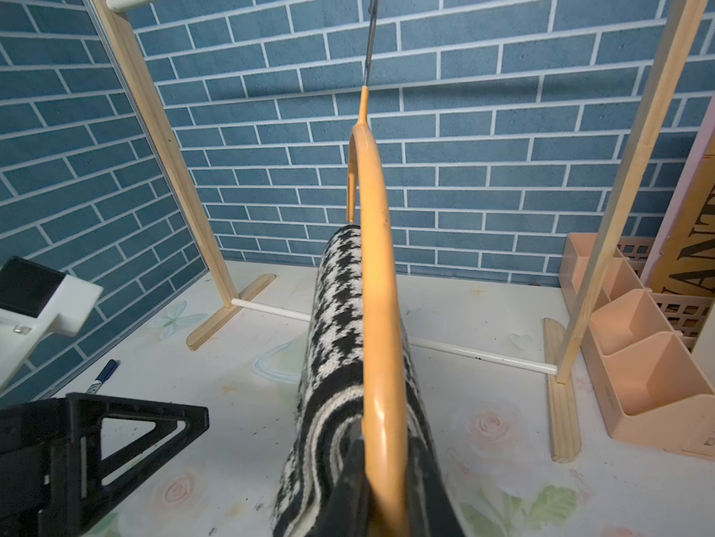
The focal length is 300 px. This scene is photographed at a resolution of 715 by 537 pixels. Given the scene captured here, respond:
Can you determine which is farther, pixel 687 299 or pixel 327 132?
pixel 327 132

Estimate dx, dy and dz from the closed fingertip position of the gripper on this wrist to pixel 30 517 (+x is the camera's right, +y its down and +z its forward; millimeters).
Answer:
(-181, 69, 76)

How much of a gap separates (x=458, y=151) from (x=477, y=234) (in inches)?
6.26

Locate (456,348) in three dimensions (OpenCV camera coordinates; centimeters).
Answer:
(16.1, 12.0, 47.0)

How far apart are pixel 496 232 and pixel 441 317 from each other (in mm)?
201

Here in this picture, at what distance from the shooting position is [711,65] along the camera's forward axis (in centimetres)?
38.1

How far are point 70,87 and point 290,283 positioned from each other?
0.51 meters

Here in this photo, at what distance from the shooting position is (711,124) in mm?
317

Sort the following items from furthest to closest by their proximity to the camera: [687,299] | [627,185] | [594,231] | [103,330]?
[103,330], [594,231], [687,299], [627,185]

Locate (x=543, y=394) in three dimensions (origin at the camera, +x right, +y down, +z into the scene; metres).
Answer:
(0.258, 0.162, 0.394)

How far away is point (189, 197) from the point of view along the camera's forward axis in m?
0.56

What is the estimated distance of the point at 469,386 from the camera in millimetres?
422

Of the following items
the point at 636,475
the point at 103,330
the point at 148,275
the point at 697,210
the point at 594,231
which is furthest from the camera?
the point at 148,275

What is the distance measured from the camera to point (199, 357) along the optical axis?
55.8 centimetres

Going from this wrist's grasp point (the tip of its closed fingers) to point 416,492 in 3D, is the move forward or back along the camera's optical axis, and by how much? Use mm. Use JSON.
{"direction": "back", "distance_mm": 26}

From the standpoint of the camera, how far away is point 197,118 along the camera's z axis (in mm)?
707

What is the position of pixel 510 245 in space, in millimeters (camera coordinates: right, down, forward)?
(313, -42, 593)

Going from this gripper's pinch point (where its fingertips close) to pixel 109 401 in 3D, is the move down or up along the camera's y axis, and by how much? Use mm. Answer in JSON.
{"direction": "down", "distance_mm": 23}

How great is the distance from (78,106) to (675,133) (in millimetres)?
1019

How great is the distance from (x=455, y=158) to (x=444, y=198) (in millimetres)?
74

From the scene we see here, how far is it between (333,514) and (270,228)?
30.52 inches

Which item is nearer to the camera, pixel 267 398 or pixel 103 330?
pixel 267 398

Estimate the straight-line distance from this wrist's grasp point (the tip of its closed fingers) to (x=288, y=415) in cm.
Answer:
37.8

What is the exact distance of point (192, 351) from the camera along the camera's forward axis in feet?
1.88

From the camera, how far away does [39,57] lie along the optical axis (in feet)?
1.85

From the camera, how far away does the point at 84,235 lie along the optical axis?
62.8 centimetres
